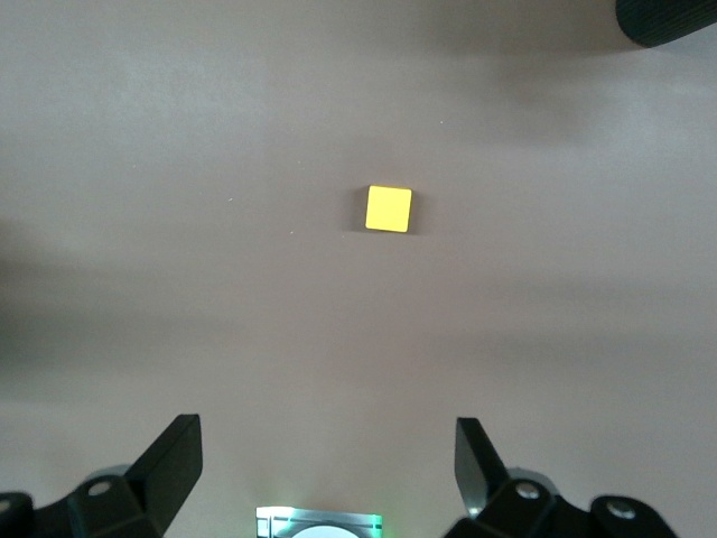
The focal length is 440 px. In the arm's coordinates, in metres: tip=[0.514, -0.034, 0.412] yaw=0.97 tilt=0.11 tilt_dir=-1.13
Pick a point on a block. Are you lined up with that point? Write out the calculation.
Block: at (389, 202)
Where the gripper would land: (366, 250)
Gap right in the image ≈ 0.028 m
Gap up in the image ≈ 0.065 m
Image right, in the arm's axes = (cos(yaw), sin(yaw)) = (cos(0.97), sin(0.97)) = (0.565, 0.825)
Image up, in the arm's axes = (-sin(yaw), cos(yaw)) = (-0.825, 0.565)
Move = gap right * image right + gap up * image up = 0.028 * (0.565, 0.825) + 0.065 * (-0.825, 0.565) = (-0.038, 0.060) m
New position = tip + move = (0.514, -0.034) + (-0.038, 0.060) = (0.476, 0.026) m
Length of the move = sqrt((-0.038)^2 + 0.060^2) = 0.071 m
Lined up (within 0.02 m)? 0.071 >= 0.02, so no
